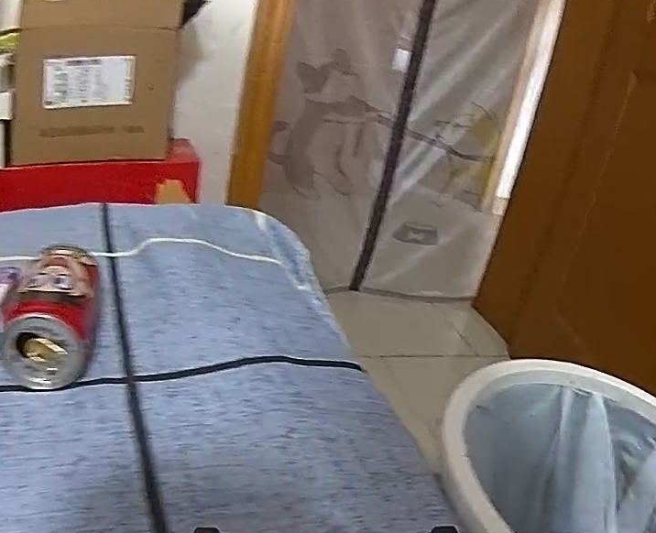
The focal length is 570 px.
How much distance separates the camera from pixel (183,10)?
0.760 meters
Work out how far pixel (35,27) is from the camera's viewpoint.
0.668 meters
What's the length of the vector from pixel (78,361) to pixel (406,244)?
1.362 meters
Pixel (78,361) vs pixel (149,254): is the first one nearer the camera? True or false?
true
Find the distance between pixel (412,455) and the camera.
0.280 meters
What's the depth of pixel (406,244) in this frame?
1.585 meters
Determine the distance from pixel (35,27) to pixel (183,10).
0.215 meters
Give an estimate of the distance between pixel (146,360) and pixel (149,254).
0.136 meters
